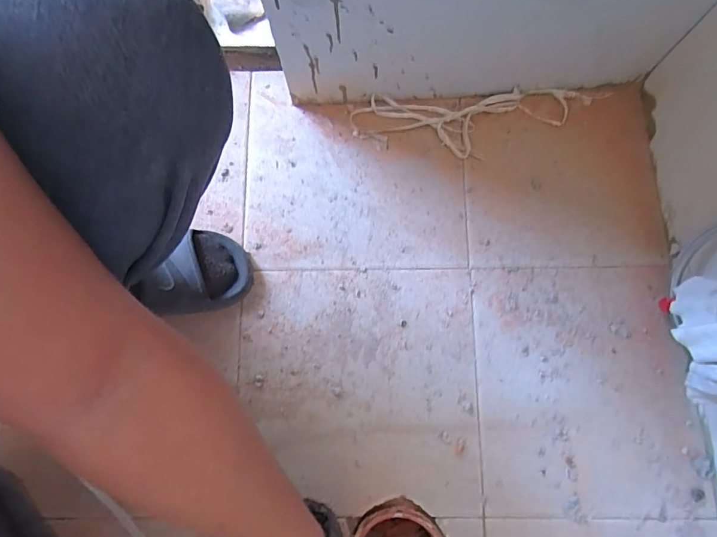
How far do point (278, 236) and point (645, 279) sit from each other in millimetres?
498

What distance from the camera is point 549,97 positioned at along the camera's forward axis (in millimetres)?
620

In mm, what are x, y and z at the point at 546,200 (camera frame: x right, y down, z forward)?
(257, -93, 587)

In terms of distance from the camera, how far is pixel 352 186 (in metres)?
0.605

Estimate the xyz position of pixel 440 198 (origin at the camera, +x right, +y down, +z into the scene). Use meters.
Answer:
(0.112, -0.095, 0.589)

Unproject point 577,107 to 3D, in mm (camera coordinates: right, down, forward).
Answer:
(314, -230, 617)

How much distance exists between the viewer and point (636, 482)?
0.513 meters

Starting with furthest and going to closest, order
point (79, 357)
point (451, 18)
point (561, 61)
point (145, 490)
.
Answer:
1. point (561, 61)
2. point (451, 18)
3. point (145, 490)
4. point (79, 357)

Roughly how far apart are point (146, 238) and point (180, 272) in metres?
0.303

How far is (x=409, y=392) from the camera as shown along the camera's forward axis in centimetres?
54.1

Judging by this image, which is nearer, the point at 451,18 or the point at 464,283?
the point at 451,18

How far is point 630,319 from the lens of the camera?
1.823 ft

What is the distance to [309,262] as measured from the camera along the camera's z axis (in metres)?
0.580

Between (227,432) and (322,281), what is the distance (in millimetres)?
310

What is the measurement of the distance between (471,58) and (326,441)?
0.518 meters

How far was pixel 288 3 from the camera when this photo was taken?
459mm

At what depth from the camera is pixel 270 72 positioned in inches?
25.98

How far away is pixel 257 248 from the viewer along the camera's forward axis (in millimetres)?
589

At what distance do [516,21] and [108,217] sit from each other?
0.480 m

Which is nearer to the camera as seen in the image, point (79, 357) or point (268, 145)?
point (79, 357)

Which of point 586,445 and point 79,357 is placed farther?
point 586,445

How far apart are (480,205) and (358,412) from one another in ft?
1.046

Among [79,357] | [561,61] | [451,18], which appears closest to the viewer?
[79,357]
